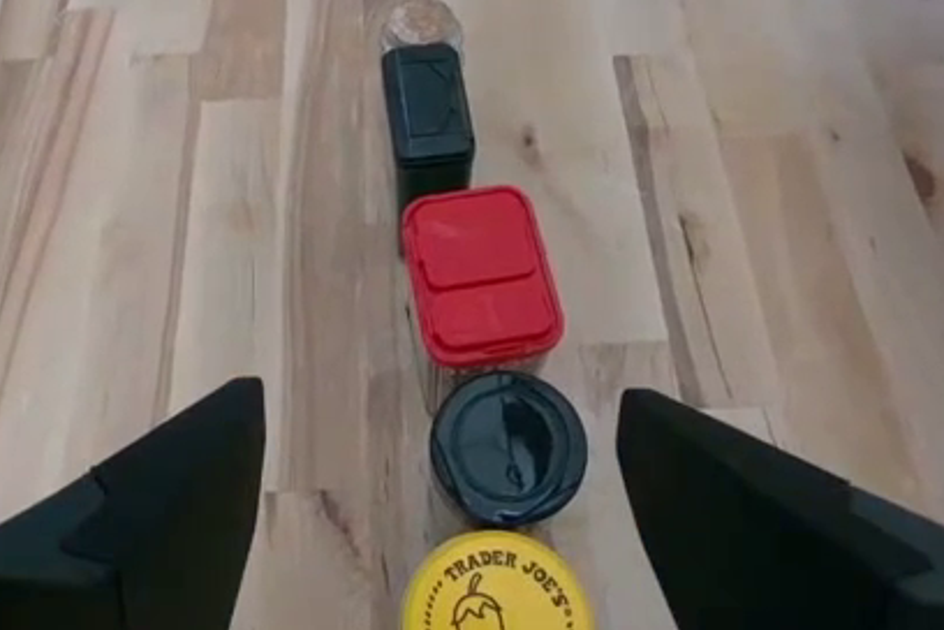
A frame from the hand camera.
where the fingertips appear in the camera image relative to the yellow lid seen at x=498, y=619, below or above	above
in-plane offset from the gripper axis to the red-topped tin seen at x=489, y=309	right: 2.7 centimetres; down: 4.1 centimetres
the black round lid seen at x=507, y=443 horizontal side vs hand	right
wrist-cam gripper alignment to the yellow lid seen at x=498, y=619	right: 2.0 centimetres; down: 8.8 centimetres
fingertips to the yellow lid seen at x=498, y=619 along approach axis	5.0 centimetres
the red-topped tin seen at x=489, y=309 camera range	25.4 centimetres
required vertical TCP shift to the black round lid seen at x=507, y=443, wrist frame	down: 6.0 centimetres
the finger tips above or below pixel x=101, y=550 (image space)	above
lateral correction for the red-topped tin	right: 2.7 centimetres
